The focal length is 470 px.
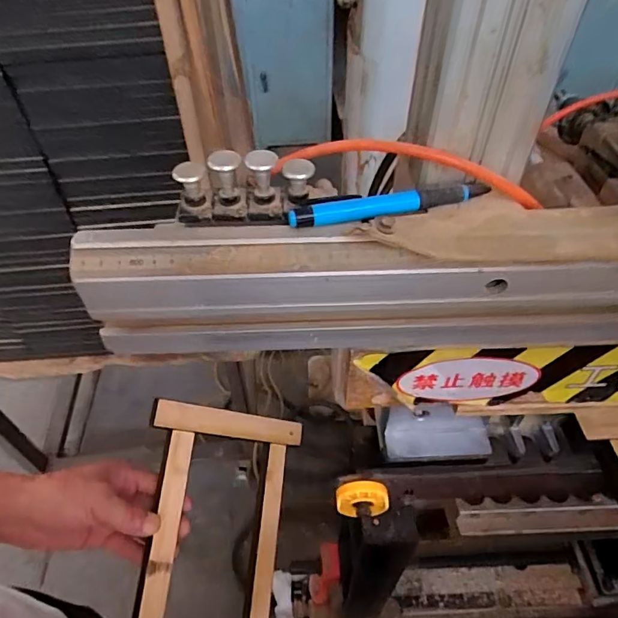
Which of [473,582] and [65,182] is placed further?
[473,582]

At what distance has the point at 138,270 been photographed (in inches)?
10.65

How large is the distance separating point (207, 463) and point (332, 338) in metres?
1.235

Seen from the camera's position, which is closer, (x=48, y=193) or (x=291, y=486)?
(x=48, y=193)

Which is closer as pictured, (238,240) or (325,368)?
(238,240)

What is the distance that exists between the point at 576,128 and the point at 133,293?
0.901 m

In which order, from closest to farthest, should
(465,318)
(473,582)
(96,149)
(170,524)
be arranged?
(465,318)
(170,524)
(96,149)
(473,582)

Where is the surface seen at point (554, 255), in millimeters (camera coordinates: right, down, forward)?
(139, -30, 267)

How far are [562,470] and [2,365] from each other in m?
0.966

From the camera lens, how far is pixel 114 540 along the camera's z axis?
1.506 feet

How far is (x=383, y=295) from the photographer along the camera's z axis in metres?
0.283

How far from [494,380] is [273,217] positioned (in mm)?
208

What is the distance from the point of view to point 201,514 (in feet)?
4.703

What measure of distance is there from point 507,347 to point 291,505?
118.4cm

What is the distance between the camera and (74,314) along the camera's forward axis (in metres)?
0.832

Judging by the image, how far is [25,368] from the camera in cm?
92.9

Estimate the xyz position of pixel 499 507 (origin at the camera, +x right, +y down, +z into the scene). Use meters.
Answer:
(0.219, 0.228, 0.542)

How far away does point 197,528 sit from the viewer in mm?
1421

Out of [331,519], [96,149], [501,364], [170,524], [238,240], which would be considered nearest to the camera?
[238,240]

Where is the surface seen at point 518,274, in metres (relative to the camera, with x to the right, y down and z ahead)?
(0.122, -0.020, 0.276)

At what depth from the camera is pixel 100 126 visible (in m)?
0.596

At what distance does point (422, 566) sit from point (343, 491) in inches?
18.38

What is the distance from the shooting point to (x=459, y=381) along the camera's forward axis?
357 millimetres
